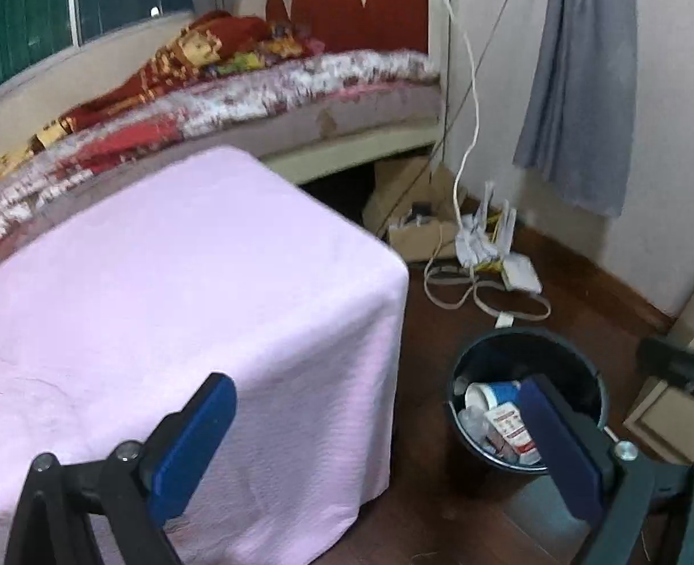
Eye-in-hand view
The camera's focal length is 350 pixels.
Which is closest to the camera between the bed at <268, 88> and the pink-draped table at <154, 317>?
Answer:
pink-draped table
between point <191, 297> and point <561, 282> which is further from camera
Answer:
point <561, 282>
Taking depth into account, what's the distance between the pink-draped table at <154, 317> and the bed at <268, 88>, in cm? A rough figure will do. Number only.
Answer:
67
I need to know which is nearer the camera, point <223, 260> or point <207, 1>.
Answer:
point <223, 260>
Between point <227, 129> and point <253, 168>, which is nearer the lens?
Answer:
point <253, 168>
what is distance between point <207, 1> and point <359, 245>
(Unit: cm) A rough figure will do. Number only.
Answer:
214
